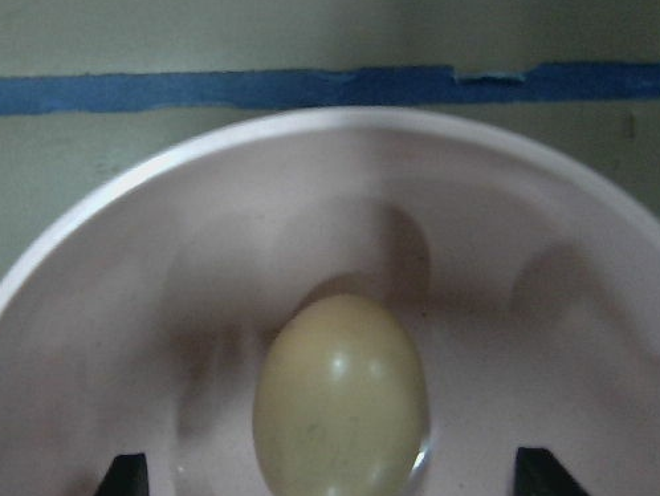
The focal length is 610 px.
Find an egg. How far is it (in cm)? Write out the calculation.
Pixel: (342, 413)
Opposite edges: (253, 412), (427, 412)
Size in pixels = 427 - 253 = 174 px
Physical size ≈ 4.3 cm
Distance from the camera = focal length * physical size / size in pixels = 610 * 4.3 / 174 = 15.1 cm
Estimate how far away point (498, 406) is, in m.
0.163
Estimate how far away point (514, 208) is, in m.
0.124
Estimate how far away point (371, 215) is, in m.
0.153
